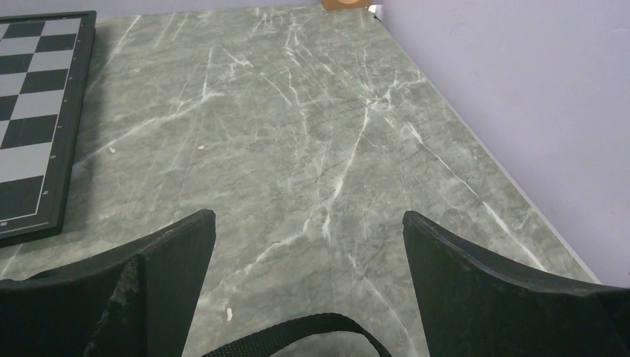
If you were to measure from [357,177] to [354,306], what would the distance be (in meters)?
0.111

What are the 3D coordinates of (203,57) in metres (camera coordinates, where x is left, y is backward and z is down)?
(0.140, -0.384, -0.142)

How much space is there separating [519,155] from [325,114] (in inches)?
7.93

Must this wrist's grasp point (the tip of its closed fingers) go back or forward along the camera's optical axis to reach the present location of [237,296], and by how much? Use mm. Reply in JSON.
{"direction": "forward", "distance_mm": 65}

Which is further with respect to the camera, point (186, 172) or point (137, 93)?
point (137, 93)

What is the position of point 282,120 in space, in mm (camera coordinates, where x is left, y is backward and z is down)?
(38, -325, -57)

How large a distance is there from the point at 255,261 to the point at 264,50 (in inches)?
11.00

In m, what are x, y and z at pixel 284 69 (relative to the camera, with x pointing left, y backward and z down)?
(0.043, -0.379, -0.126)

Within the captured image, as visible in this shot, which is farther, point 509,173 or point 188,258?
point 509,173

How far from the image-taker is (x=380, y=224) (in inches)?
10.08

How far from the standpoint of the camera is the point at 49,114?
0.278m

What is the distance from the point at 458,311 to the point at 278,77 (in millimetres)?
328

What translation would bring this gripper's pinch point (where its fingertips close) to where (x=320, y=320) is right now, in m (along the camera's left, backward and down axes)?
(-0.006, -0.051, 0.071)

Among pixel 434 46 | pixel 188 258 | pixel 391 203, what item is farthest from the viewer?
pixel 434 46

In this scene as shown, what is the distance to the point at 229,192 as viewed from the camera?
0.871 feet

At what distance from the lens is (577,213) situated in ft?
0.923

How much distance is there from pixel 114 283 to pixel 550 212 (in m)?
0.351

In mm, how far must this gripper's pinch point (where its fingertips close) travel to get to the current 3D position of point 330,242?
100

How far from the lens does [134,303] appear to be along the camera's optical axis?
0.085m

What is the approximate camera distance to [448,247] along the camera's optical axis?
9.8cm

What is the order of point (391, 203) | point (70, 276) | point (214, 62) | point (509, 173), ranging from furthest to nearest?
point (214, 62), point (509, 173), point (391, 203), point (70, 276)

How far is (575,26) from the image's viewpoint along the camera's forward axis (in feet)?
0.818

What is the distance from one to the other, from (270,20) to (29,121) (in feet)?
1.001

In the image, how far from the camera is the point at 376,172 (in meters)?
0.290

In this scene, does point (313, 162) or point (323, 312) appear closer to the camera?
point (323, 312)

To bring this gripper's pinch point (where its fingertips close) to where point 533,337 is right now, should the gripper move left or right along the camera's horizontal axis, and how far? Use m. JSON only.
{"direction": "right", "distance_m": 0.045}

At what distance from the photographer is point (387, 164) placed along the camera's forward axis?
297 mm
